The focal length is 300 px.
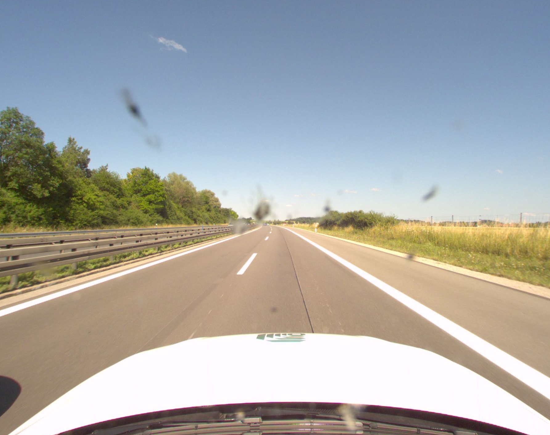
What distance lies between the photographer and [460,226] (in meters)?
15.5

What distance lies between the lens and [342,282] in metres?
7.40

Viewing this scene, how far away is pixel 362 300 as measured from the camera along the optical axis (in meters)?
5.83

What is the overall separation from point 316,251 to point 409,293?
916cm

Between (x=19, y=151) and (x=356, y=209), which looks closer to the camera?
(x=19, y=151)

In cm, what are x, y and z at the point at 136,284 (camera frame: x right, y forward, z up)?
(-347, 751, -166)

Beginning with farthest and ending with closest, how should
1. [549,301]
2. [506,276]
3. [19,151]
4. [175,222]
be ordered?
[175,222]
[19,151]
[506,276]
[549,301]

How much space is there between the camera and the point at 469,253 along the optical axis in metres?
12.9

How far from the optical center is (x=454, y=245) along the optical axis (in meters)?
14.6

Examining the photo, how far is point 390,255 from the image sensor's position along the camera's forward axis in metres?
13.4

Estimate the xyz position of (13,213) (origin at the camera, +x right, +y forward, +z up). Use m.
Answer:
(-24.33, 28.01, 0.37)

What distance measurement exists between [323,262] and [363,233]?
68.6ft

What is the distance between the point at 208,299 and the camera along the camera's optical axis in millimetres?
5922

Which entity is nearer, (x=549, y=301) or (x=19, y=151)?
(x=549, y=301)

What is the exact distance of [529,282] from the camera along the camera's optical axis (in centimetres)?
764

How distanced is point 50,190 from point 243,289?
33.2 m

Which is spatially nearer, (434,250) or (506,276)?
(506,276)

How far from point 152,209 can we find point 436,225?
5329 cm

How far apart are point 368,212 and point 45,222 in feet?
116

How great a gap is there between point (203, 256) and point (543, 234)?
14.2 m

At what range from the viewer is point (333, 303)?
552 cm

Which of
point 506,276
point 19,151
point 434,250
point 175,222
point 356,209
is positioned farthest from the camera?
point 175,222

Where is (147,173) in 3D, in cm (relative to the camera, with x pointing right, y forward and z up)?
(-2613, 6148, 894)
